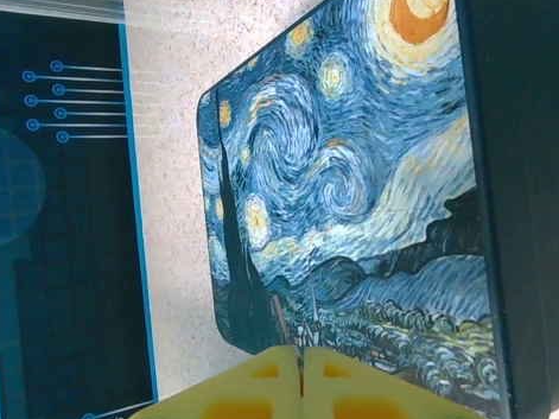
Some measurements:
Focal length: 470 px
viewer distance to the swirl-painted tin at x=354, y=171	13.8 centimeters
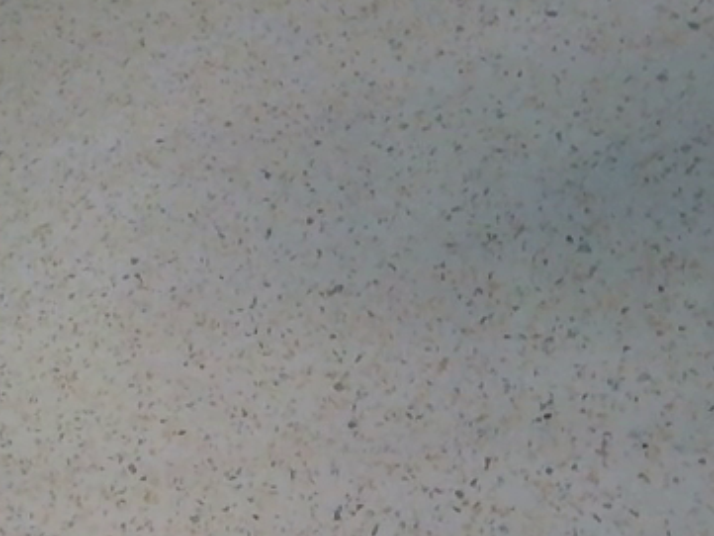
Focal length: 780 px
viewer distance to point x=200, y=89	41.6 centimeters
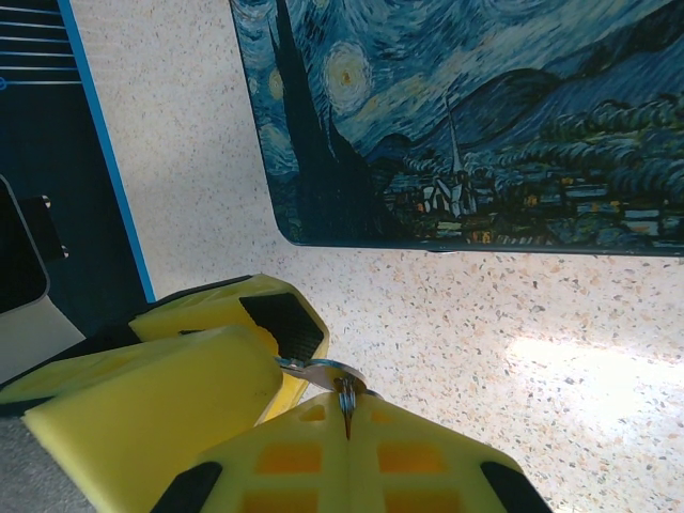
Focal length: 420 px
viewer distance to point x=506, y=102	10.8 centimeters
